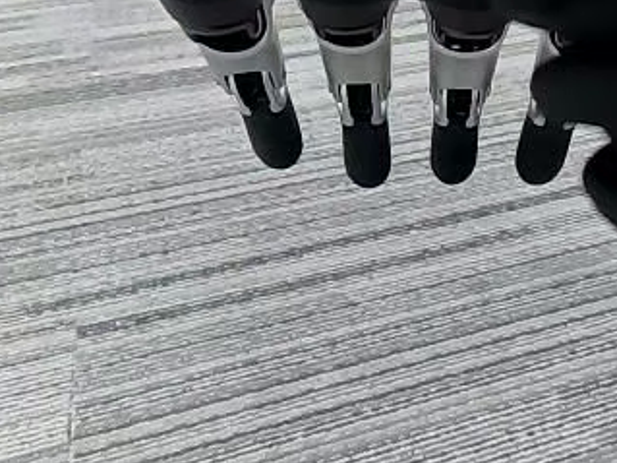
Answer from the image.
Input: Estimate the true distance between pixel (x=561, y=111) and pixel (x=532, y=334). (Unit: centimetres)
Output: 31 centimetres
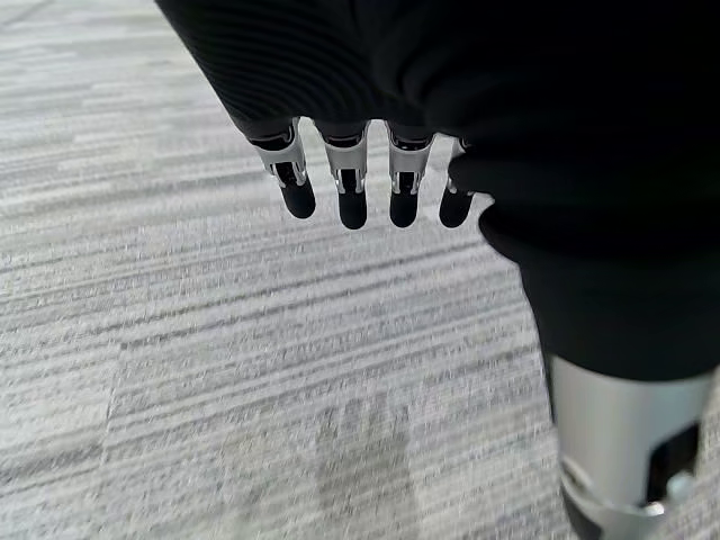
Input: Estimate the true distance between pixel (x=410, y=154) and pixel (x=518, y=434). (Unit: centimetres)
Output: 24 centimetres
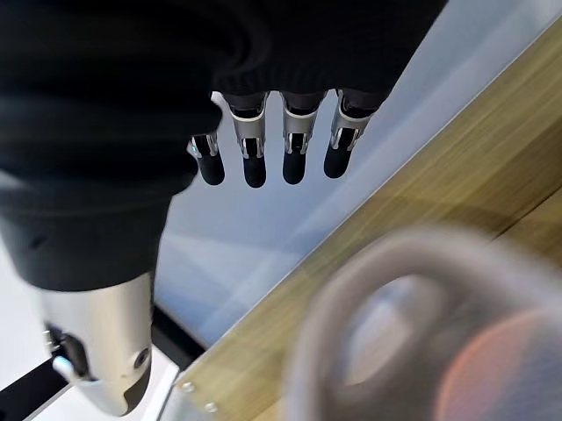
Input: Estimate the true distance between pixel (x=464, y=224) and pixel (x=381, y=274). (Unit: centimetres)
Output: 7 centimetres
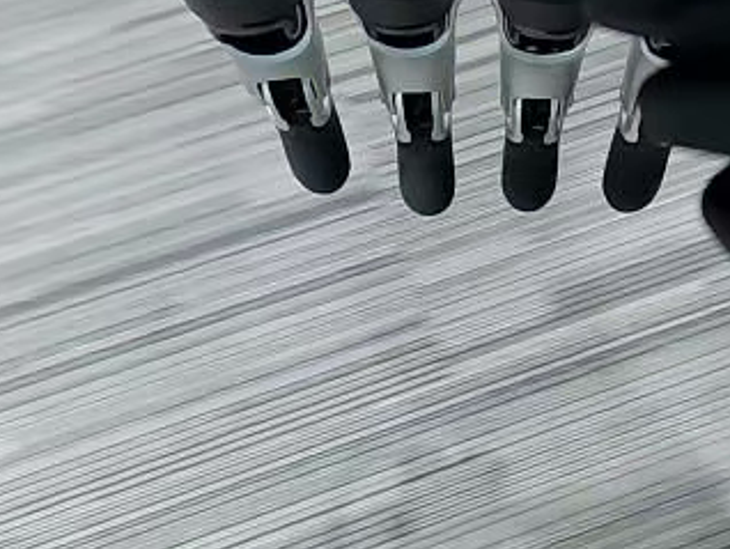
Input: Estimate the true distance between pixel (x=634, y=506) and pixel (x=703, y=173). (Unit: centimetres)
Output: 30 centimetres
